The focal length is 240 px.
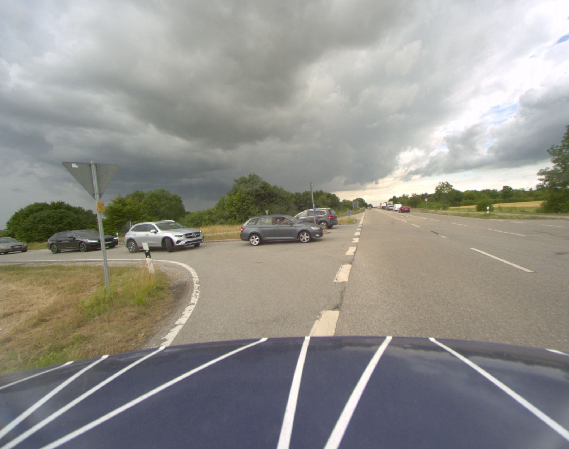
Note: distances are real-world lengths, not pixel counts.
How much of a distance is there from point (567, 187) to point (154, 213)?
5419cm

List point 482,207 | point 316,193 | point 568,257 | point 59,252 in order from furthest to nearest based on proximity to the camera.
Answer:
1. point 316,193
2. point 482,207
3. point 59,252
4. point 568,257

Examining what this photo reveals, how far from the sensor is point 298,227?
38.2ft

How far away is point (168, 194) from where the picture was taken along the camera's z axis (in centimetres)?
4502

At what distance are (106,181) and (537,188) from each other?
32734 mm

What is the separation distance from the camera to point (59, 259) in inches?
613

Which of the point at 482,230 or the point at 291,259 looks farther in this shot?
the point at 482,230

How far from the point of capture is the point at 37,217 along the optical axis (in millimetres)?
45395

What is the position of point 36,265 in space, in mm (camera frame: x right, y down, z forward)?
(-13201, 2176, 14551)

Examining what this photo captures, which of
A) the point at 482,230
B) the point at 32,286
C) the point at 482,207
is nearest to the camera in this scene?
the point at 32,286

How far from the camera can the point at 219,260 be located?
32.1ft

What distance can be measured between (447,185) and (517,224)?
43133 millimetres

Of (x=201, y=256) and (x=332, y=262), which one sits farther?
(x=201, y=256)

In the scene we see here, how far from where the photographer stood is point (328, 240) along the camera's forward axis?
12.9 meters

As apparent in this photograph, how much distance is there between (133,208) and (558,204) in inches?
2012

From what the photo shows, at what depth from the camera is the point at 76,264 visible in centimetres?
1319

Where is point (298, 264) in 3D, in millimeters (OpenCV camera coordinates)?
(470, 1247, 7612)

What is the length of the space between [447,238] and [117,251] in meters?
19.7

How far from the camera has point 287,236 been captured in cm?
1171

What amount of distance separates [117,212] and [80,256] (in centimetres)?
2414

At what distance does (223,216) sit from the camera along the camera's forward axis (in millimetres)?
41306

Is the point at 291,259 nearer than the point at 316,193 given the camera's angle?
Yes

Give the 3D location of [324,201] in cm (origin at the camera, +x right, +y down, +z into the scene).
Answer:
(934, -515, 5396)
